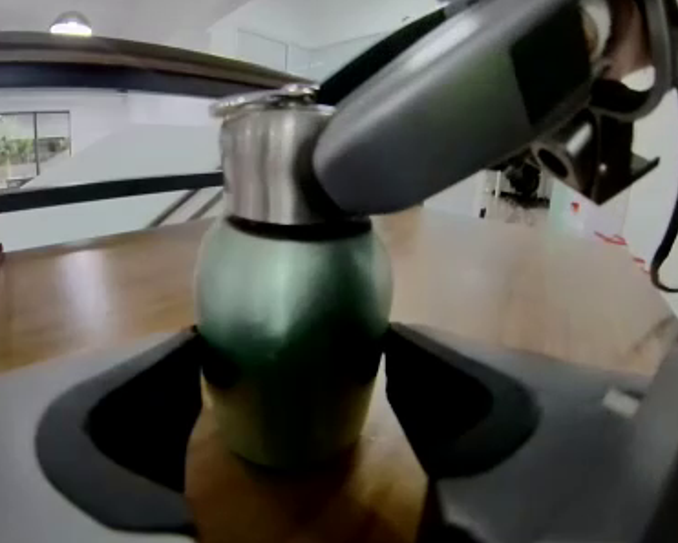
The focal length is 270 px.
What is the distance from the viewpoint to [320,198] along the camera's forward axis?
0.083 metres

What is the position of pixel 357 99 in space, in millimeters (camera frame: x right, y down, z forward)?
(5, -34, 48)

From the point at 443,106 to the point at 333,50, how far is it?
4.125 meters

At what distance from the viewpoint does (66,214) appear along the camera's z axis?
1.093m

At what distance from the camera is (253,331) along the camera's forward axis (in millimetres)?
90

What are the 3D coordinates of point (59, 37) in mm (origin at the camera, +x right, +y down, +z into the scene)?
(-359, -284, 152)

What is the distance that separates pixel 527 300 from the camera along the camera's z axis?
23.7cm

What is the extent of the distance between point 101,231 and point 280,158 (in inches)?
71.88

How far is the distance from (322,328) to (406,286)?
175 mm

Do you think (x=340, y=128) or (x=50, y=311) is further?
(x=50, y=311)

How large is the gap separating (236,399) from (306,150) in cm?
9.8

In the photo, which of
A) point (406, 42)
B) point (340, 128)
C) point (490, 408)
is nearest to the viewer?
point (340, 128)

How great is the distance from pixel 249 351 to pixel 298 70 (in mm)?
4146

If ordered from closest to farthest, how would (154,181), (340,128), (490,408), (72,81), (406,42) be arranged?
(340,128) → (490,408) → (406,42) → (72,81) → (154,181)

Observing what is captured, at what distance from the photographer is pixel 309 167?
77 mm

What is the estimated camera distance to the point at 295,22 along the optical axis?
8.725ft

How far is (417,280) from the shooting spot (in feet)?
0.876

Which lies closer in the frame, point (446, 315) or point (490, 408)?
point (490, 408)

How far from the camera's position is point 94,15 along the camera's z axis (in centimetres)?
167.2

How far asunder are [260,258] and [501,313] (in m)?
0.210

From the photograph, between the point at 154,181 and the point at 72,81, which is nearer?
the point at 72,81

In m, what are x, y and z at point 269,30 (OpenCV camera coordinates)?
(-0.770, -2.991, 2.489)

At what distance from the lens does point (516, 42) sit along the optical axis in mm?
34
